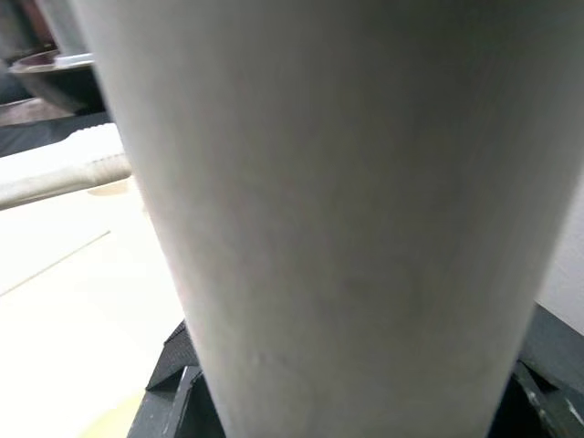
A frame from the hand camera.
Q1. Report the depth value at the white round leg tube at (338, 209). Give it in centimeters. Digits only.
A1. 4.6

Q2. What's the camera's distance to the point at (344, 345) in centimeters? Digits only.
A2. 5.5

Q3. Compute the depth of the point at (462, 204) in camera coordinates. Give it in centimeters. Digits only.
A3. 4.7

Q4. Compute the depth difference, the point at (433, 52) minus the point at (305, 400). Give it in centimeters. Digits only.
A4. -2.2

